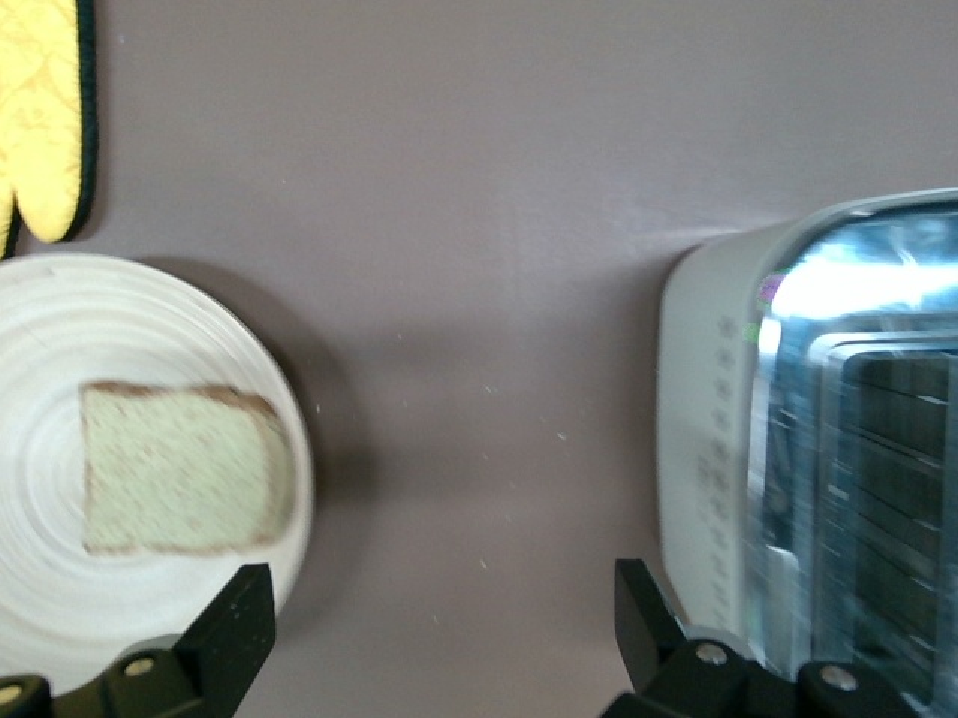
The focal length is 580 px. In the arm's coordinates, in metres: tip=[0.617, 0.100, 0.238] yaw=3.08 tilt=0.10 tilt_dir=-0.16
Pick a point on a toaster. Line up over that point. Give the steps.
Toaster: at (806, 404)
Going straight down, the gripper lands at: (498, 410)
Gap right in the picture ≈ 0.122 m
Gap up in the picture ≈ 0.039 m
Picture right, in the arm's axes = (cos(yaw), sin(yaw)) = (cos(3.08), sin(3.08)) = (-0.998, 0.062)
Picture up, in the arm's axes = (-sin(yaw), cos(yaw)) = (-0.062, -0.998)
Move = gap right · picture right + gap up · picture up = 0.122 · (-0.998, 0.062) + 0.039 · (-0.062, -0.998) = (-0.124, -0.031) m
Goal = tip + move = (0.617, 0.100) + (-0.124, -0.031) = (0.493, 0.069) m
Length of the move = √((-0.124)² + (-0.031)²) = 0.128 m
Lined up already (within 0.02 m)? 0.128 ≥ 0.02, so no
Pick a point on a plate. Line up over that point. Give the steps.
Plate: at (84, 317)
Going straight down, the gripper lands at: (498, 410)
Gap right in the picture ≈ -0.282 m
Gap up in the picture ≈ 0.068 m
Picture right, in the arm's axes = (cos(yaw), sin(yaw)) = (cos(3.08), sin(3.08)) = (-0.998, 0.062)
Picture up, in the arm's axes = (-sin(yaw), cos(yaw)) = (-0.062, -0.998)
Move = gap right · picture right + gap up · picture up = -0.282 · (-0.998, 0.062) + 0.068 · (-0.062, -0.998) = (0.277, -0.085) m
Goal = tip + move = (0.617, 0.100) + (0.277, -0.085) = (0.894, 0.015) m
Length of the move = √(0.277² + (-0.085)²) = 0.290 m
Lined up already (within 0.02 m)? 0.290 ≥ 0.02, so no
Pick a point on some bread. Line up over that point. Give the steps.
Bread: at (187, 464)
Going straight down, the gripper lands at: (498, 410)
Gap right in the picture ≈ -0.212 m
Gap up in the picture ≈ -0.033 m
Picture right, in the arm's axes = (cos(yaw), sin(yaw)) = (cos(3.08), sin(3.08)) = (-0.998, 0.062)
Picture up, in the arm's axes = (-sin(yaw), cos(yaw)) = (-0.062, -0.998)
Move = gap right · picture right + gap up · picture up = -0.212 · (-0.998, 0.062) + (-0.033) · (-0.062, -0.998) = (0.214, 0.020) m
Goal = tip + move = (0.617, 0.100) + (0.214, 0.020) = (0.831, 0.120) m
Length of the move = √(0.214² + 0.020²) = 0.215 m
Lined up already (within 0.02 m)? 0.215 ≥ 0.02, so no
